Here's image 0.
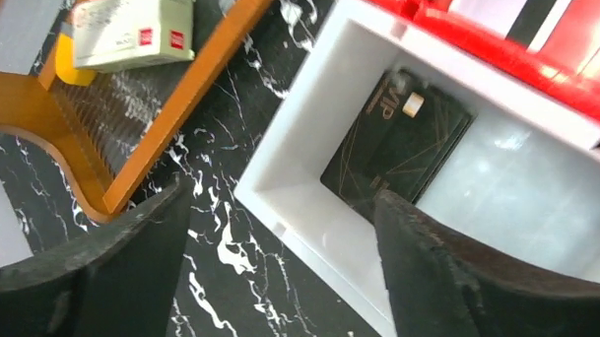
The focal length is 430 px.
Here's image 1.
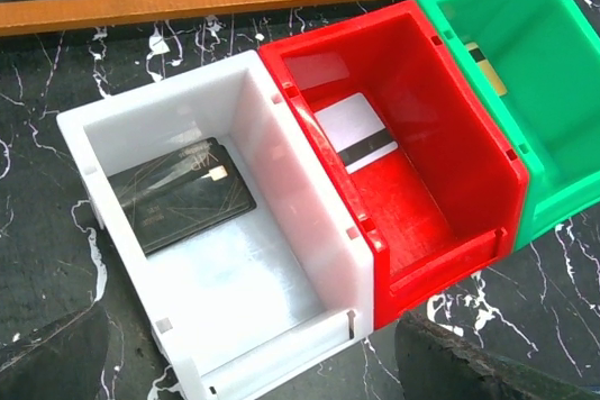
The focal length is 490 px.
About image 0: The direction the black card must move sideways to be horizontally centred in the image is left.
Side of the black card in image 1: left.
